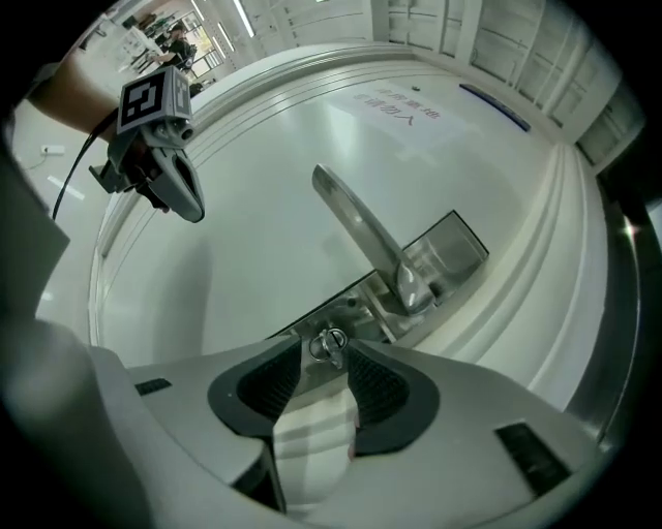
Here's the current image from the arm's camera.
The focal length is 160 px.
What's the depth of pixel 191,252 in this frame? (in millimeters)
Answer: Roughly 211 mm.
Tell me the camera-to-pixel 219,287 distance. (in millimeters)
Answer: Around 186 mm.
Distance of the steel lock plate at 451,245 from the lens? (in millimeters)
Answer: About 151 mm.
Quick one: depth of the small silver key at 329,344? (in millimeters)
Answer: It's 142 mm away.
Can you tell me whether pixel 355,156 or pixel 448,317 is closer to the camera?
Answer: pixel 448,317
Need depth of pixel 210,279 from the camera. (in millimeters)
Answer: Depth: 192 mm.
